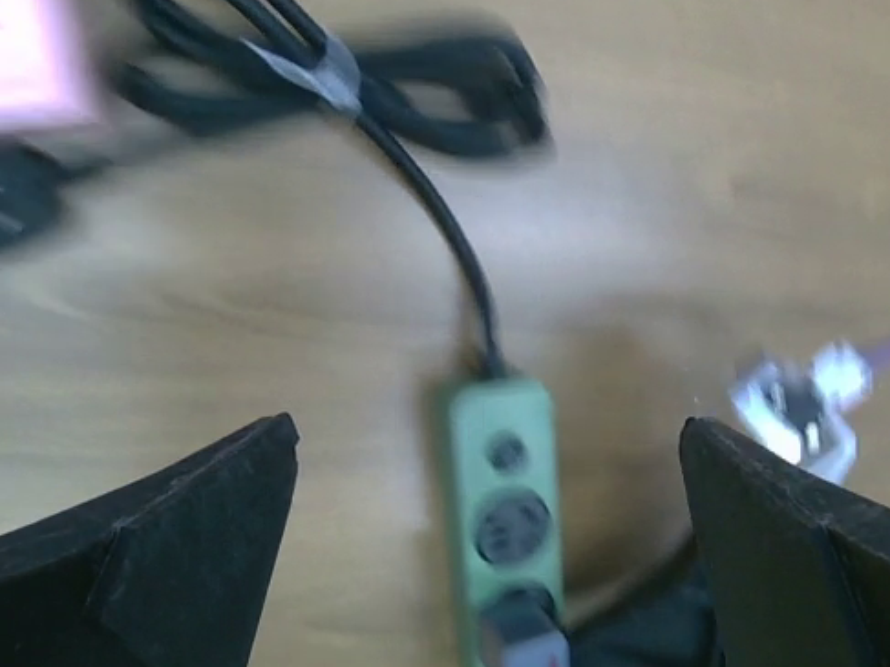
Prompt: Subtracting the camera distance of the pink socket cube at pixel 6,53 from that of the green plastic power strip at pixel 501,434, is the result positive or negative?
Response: Positive

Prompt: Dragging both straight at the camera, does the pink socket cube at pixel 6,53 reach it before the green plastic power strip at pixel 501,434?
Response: Yes

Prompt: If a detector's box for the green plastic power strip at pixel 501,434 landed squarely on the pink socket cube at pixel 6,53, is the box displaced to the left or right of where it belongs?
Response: Left

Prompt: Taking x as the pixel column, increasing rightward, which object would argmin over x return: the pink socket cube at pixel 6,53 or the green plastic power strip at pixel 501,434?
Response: The pink socket cube

